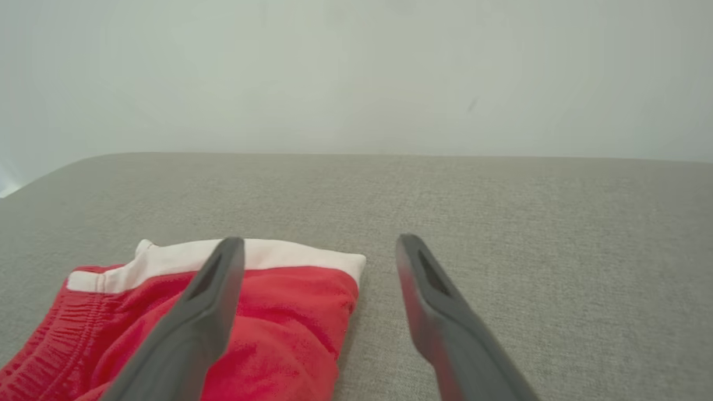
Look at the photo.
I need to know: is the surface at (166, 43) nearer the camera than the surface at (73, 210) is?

no

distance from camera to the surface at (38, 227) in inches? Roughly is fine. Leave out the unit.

14

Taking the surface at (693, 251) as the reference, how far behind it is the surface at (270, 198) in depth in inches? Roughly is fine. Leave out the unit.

5

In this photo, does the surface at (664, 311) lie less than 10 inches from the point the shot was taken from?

yes

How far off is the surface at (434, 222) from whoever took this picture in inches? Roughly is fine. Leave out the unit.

11

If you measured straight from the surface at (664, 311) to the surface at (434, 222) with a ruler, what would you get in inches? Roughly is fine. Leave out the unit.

5

